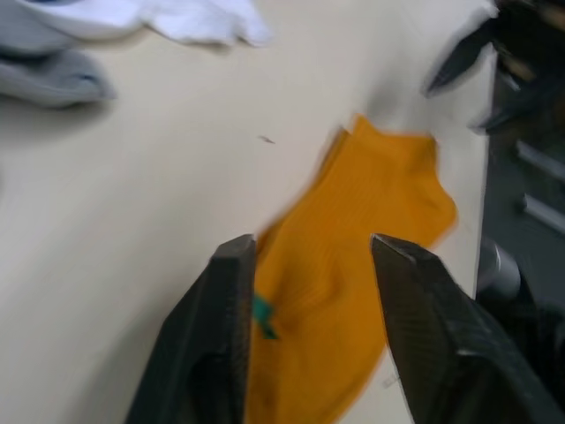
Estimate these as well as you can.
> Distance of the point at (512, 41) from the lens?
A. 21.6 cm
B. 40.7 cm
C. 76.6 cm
A
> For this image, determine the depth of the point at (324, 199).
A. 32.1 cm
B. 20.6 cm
B
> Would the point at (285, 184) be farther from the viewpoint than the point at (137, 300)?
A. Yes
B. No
A
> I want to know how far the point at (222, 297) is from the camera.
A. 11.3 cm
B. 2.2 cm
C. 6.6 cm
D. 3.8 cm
C
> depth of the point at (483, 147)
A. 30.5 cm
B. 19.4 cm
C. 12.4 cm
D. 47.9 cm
A
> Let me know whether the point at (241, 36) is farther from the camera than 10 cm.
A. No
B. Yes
B
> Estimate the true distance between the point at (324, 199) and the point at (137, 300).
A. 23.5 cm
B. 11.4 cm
B
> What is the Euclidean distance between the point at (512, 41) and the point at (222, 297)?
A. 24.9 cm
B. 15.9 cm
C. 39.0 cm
A
